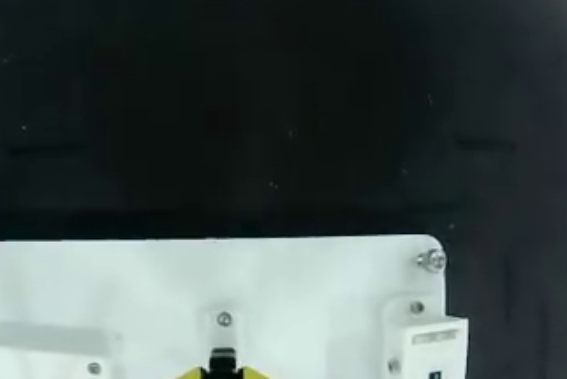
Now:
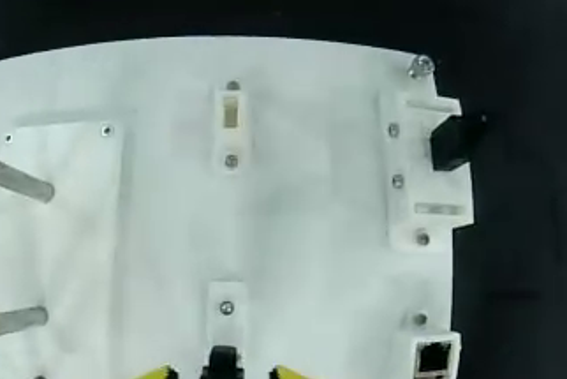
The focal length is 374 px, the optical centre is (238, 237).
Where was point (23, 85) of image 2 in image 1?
out of view
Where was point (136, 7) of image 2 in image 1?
[101, 181]
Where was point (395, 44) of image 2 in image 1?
[400, 222]
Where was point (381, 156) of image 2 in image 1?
[376, 369]
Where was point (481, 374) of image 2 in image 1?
out of view
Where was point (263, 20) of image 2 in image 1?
[253, 204]
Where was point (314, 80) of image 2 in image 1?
[312, 292]
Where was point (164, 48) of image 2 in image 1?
[141, 253]
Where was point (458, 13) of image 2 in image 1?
[475, 152]
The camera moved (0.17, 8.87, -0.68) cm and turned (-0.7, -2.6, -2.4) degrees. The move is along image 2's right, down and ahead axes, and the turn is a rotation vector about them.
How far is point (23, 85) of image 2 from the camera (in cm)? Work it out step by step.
Same point in image 1: out of view, so can't triangulate
Depth by eye: about 15.1 cm
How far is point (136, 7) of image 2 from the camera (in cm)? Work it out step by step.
Same point in image 1: (101, 181)
Lens distortion: too large to triangulate
Depth by eye: about 15.8 cm
